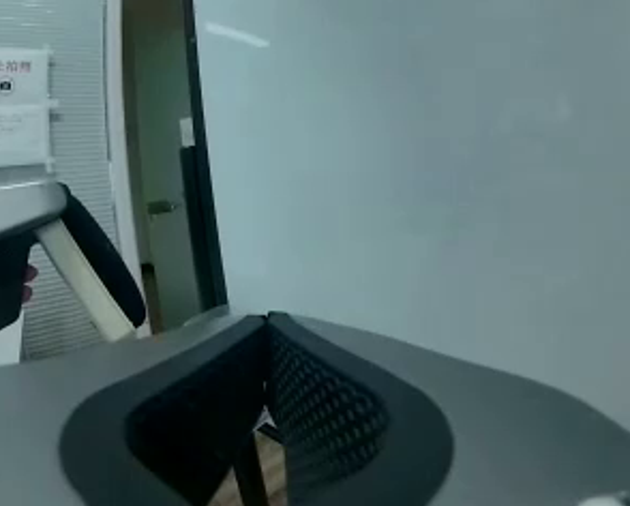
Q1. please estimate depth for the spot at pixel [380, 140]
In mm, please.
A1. 198 mm.

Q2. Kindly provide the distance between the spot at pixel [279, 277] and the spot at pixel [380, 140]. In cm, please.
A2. 15.0 cm.

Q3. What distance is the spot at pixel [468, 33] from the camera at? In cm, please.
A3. 14.5 cm.

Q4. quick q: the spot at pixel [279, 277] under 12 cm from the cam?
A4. No.

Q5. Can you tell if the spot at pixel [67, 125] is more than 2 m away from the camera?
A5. No.

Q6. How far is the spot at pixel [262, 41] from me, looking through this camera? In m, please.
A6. 0.228 m.

